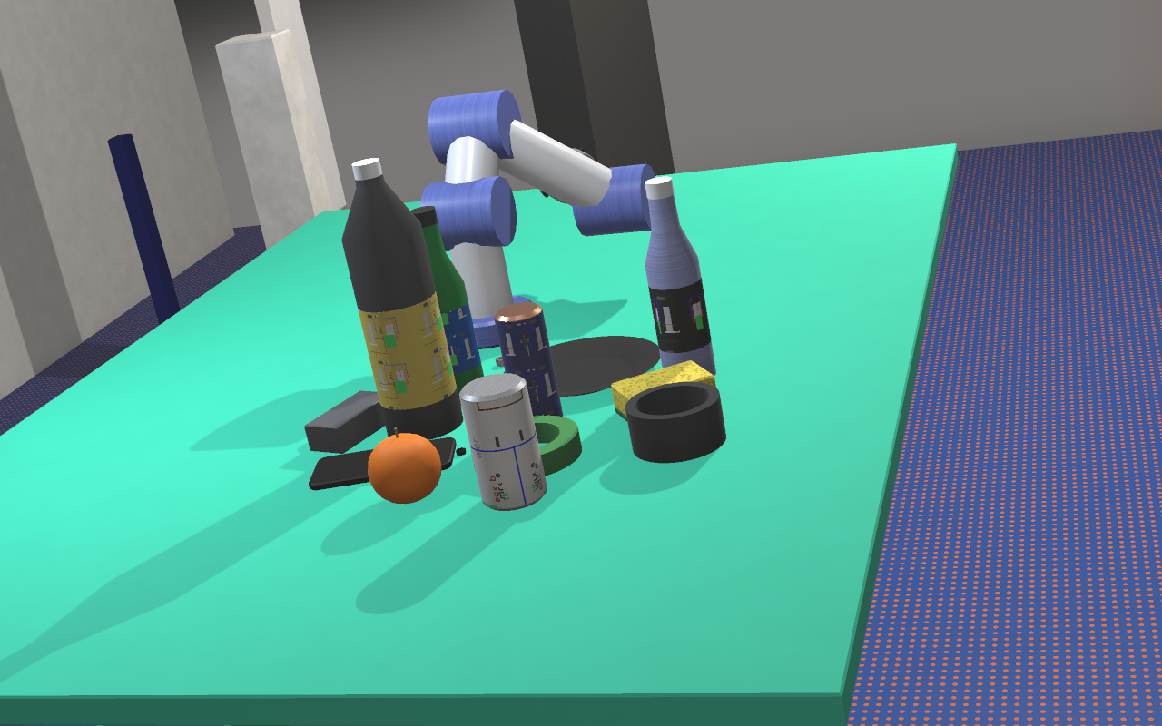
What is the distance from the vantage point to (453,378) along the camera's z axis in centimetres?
177.6

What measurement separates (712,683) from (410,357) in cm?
65.7

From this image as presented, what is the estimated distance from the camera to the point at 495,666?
1.269m

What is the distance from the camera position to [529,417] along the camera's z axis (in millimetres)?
1530

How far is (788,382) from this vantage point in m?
1.732

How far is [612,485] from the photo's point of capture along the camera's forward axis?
155.7cm

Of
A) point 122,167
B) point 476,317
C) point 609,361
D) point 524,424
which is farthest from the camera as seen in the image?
point 122,167

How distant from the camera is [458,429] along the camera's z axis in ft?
5.818

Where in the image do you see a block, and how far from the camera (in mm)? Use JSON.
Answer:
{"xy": [346, 424], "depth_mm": 1768}

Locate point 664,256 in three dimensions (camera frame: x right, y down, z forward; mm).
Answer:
(91, -117, 1731)

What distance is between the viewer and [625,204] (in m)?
2.082

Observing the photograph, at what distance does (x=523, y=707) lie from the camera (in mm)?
1225

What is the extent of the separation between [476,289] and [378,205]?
348mm

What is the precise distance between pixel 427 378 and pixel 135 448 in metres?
0.410

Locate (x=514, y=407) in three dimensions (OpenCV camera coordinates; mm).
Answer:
(-64, 42, 1510)

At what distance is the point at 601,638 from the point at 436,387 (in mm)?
537

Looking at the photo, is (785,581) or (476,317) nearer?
(785,581)

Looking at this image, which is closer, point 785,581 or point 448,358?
point 785,581
